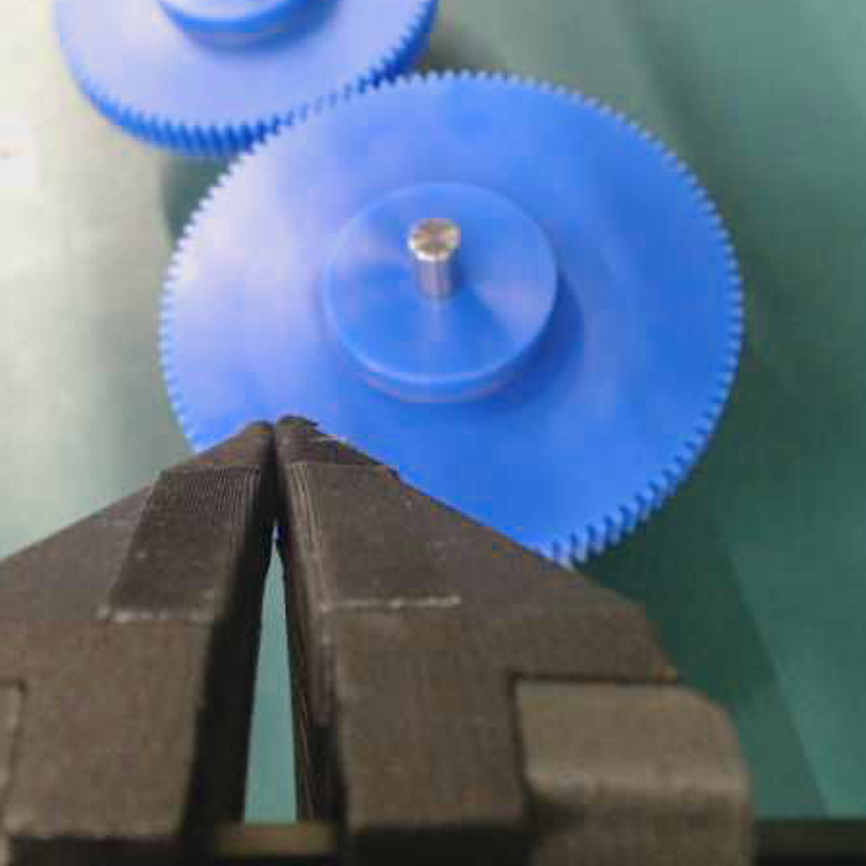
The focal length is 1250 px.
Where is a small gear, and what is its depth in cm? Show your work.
Location: (201, 45)
Endpoints: (64, 49), (421, 49)
Apparent span = 421 - 64 = 357 px
Actual span ≈ 10.7 cm
Depth = focal length × actual span / apparent span = 1250 × 10.7 / 357 = 37.5 cm
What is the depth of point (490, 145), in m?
0.33
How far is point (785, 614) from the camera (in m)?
0.32
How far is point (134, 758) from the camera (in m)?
0.07
